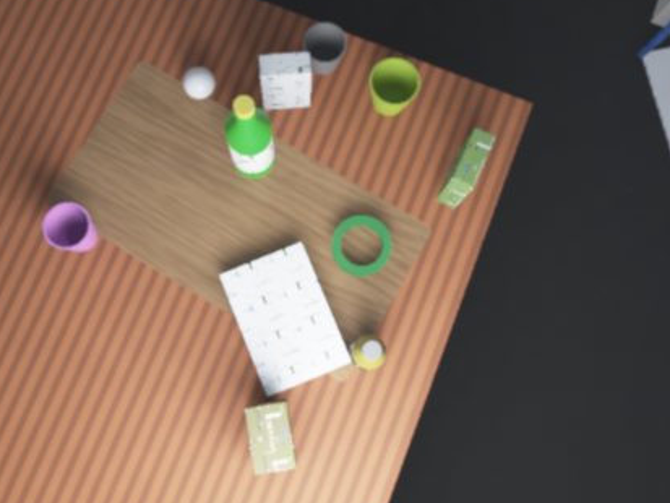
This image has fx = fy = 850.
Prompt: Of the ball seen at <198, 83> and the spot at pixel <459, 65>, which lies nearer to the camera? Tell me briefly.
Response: Going with the ball seen at <198, 83>.

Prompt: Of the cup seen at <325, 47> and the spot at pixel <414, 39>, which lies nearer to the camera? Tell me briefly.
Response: Going with the cup seen at <325, 47>.

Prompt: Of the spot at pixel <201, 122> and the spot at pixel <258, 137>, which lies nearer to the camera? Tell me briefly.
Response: Going with the spot at pixel <258, 137>.

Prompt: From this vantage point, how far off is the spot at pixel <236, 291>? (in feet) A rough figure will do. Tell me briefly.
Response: Maybe 5 ft.

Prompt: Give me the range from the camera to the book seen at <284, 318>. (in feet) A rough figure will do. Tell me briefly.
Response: Estimated at 5 ft.

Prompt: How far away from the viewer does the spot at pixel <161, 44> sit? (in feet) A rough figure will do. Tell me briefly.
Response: I'd say 5 ft.

